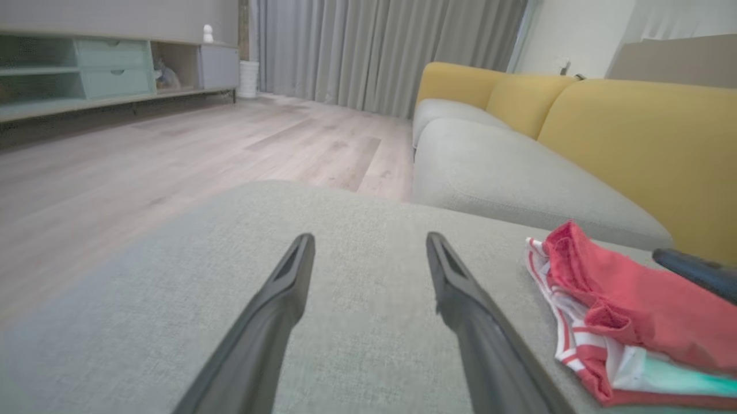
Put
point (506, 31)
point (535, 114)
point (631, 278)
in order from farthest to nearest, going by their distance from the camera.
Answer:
point (506, 31) > point (535, 114) > point (631, 278)

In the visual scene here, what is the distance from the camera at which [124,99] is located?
1543 mm

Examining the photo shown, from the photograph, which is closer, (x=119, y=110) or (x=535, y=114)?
(x=535, y=114)

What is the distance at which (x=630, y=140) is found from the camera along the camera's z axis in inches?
33.88

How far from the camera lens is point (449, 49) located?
312.6 centimetres

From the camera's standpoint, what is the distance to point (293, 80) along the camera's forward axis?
3474 millimetres

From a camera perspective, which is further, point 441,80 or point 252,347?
point 441,80

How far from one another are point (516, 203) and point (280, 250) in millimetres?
521

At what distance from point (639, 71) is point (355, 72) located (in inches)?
108.75

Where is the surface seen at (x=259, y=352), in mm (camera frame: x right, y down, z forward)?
(-24, 30, 63)

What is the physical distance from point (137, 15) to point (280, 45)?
68.45 inches

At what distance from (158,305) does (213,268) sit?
50 millimetres

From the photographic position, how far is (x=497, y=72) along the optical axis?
8.199ft

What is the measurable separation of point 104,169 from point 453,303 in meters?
1.545

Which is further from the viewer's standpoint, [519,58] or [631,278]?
[519,58]

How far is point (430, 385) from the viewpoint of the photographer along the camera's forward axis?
174mm

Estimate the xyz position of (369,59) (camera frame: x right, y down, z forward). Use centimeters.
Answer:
(1.2, -188.1, 327.3)

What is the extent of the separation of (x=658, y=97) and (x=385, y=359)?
116.4 cm

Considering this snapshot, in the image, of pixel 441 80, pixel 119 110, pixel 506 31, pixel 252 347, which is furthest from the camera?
pixel 506 31

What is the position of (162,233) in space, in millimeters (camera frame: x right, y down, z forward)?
(-219, 15, 294)

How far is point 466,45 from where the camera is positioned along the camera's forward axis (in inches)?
121.73

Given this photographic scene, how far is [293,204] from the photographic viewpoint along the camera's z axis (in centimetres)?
36.7

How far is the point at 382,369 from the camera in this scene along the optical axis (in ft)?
0.590
